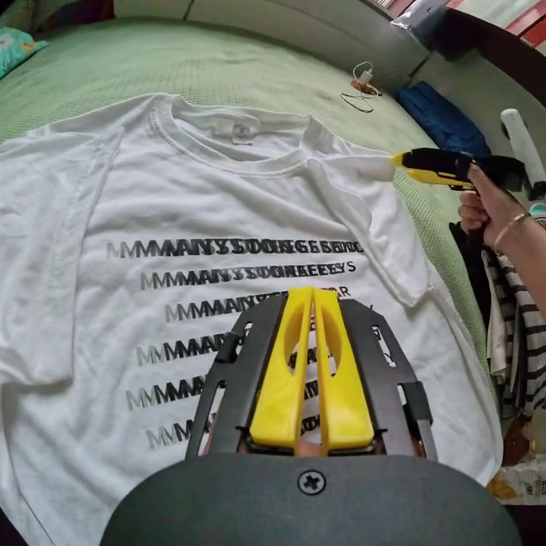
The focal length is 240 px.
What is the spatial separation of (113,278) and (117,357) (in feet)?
0.222

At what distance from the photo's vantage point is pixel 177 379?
176 millimetres

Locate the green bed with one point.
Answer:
(245, 71)

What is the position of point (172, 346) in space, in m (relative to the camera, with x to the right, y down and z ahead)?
(-0.087, 0.059, 0.187)

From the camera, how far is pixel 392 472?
0.038 m

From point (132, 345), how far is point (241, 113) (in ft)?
1.146

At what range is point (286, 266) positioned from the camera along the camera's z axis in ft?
0.875

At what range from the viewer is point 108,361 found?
16.0 centimetres

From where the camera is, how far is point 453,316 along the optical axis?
329 millimetres

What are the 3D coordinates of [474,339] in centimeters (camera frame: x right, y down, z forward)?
(39.9, 12.4, 34.4)

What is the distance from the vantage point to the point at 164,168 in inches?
10.17

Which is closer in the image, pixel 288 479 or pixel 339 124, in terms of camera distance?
pixel 288 479

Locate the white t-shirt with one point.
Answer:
(119, 315)

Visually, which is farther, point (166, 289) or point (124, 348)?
point (166, 289)

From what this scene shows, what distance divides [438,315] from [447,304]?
0.123 feet

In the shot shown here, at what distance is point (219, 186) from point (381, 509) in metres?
0.301

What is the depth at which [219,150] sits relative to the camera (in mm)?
303

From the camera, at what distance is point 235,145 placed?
1.052 feet

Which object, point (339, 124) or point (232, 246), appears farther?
point (339, 124)
